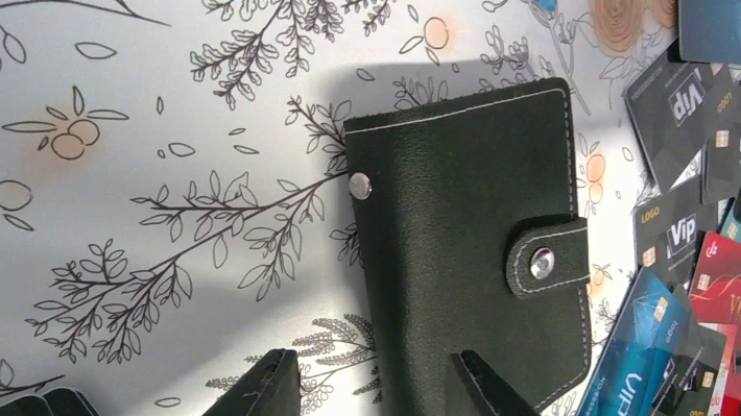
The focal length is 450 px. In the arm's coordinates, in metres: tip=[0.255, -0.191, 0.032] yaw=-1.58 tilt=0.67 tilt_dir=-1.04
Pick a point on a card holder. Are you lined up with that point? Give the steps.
Card holder: pixel (473, 233)
Going straight down, the gripper lands at: (316, 334)
Error right in the picture ≈ 0.038 m
Error up in the picture ≈ 0.025 m
Picture right, in the arm's axes = (cos(yaw), sin(yaw)) = (cos(-1.58), sin(-1.58)) = (-0.009, -1.000)
Picture up, in the arm's axes = (-sin(yaw), cos(yaw)) = (1.000, -0.009)
Move = error right · picture right + error up · picture up = 0.038 · (-0.009, -1.000) + 0.025 · (1.000, -0.009) = (0.025, -0.038) m
Goal = tip + move = (0.255, -0.191) + (0.025, -0.038) = (0.280, -0.229) m
Length of the move = √(0.025² + (-0.038)²) = 0.045 m
Lined up (within 0.02 m)? 0.045 ≥ 0.02, so no
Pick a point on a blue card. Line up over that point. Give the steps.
Blue card: pixel (636, 366)
Going straight down, the gripper lands at: (316, 334)
Error right in the picture ≈ 0.163 m
Error up in the picture ≈ -0.053 m
Picture right, in the arm's axes = (cos(yaw), sin(yaw)) = (cos(-1.58), sin(-1.58)) = (-0.009, -1.000)
Picture up, in the arm's axes = (-sin(yaw), cos(yaw)) = (1.000, -0.009)
Move = error right · picture right + error up · picture up = 0.163 · (-0.009, -1.000) + (-0.053) · (1.000, -0.009) = (-0.054, -0.163) m
Goal = tip + move = (0.255, -0.191) + (-0.054, -0.163) = (0.201, -0.354) m
Length of the move = √((-0.054)² + (-0.163)²) = 0.172 m
Lined up already (within 0.02 m)? 0.172 ≥ 0.02, so no
